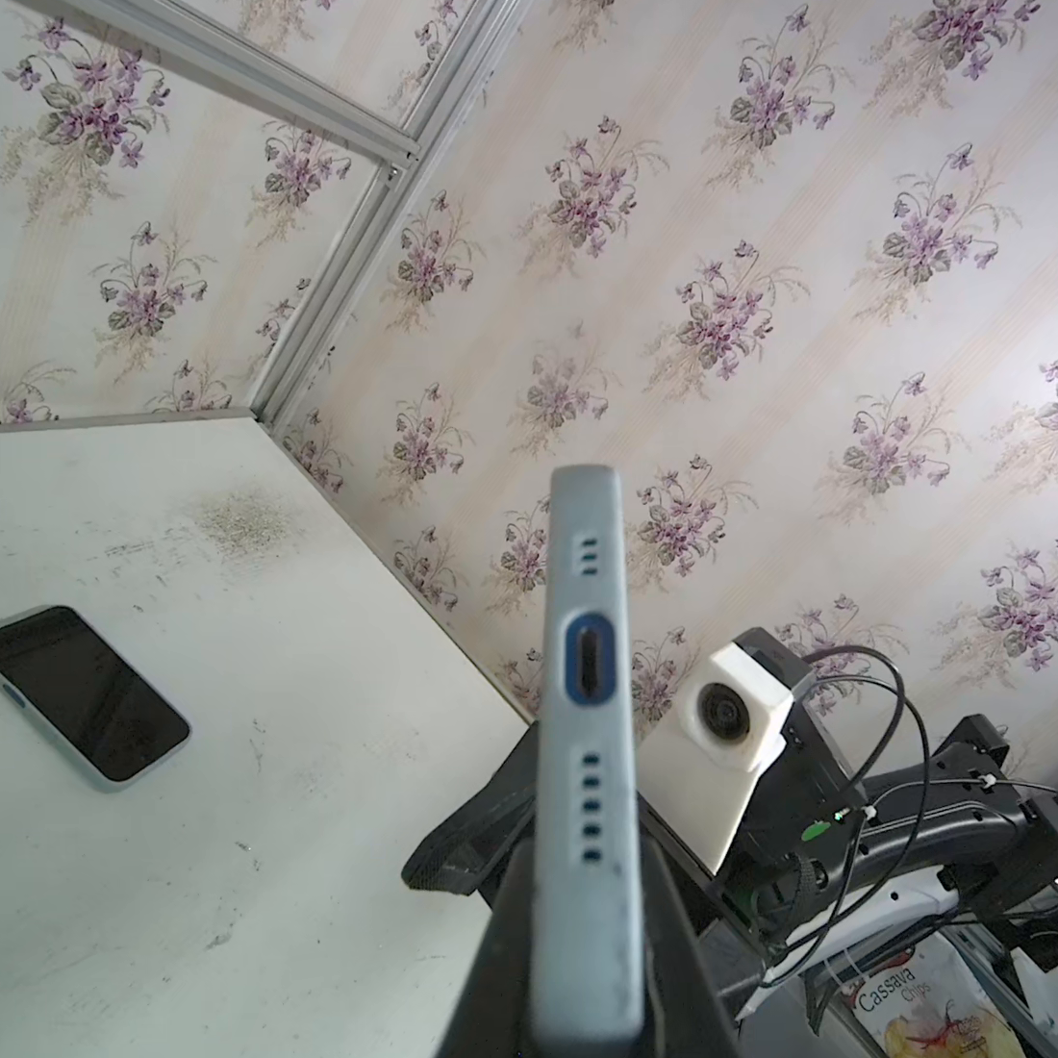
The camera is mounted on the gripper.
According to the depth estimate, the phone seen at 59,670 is 0.485 m from the camera.
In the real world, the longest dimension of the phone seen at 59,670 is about 0.147 m.
